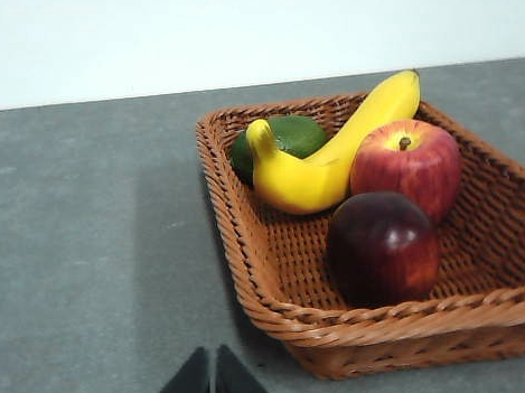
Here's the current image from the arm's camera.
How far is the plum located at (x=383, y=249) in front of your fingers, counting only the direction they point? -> About 14 cm.
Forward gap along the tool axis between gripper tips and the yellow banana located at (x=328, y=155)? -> Roughly 27 cm.
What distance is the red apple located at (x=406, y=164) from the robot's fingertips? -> The red apple located at (x=406, y=164) is 24 cm away.
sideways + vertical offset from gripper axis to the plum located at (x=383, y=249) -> The alignment correction needed for the plum located at (x=383, y=249) in the gripper's frame is 9 cm to the right and 3 cm down.
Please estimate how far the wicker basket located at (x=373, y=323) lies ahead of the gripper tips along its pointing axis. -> Approximately 8 cm.
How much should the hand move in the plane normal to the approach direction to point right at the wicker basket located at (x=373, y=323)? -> Aligning the claw with the wicker basket located at (x=373, y=323) in the gripper's own frame takes 7 cm to the right and 4 cm down.
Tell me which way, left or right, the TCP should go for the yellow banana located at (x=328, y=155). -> Looks like right.
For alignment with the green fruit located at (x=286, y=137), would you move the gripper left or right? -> Hmm, right.
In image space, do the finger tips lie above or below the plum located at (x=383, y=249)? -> The finger tips appear below the plum located at (x=383, y=249) in the photo.
